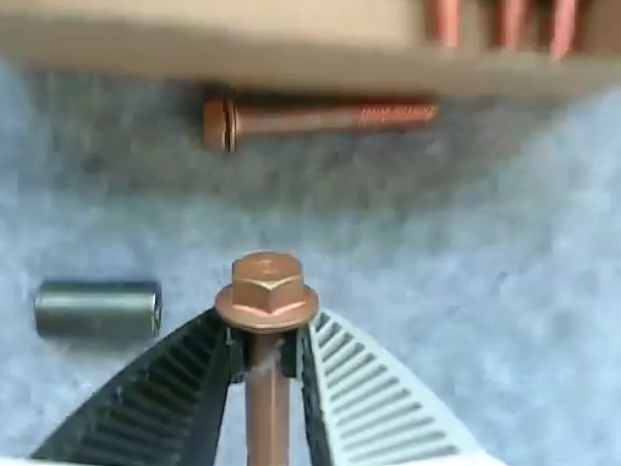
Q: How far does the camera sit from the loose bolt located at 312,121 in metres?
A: ~0.17 m
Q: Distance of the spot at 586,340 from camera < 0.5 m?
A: yes
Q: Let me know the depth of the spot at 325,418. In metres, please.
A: ~0.09 m
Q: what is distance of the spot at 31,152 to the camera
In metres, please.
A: ~0.16 m
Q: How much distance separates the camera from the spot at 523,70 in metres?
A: ~0.13 m
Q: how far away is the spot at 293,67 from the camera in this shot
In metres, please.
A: ~0.13 m
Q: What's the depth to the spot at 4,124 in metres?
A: ~0.16 m
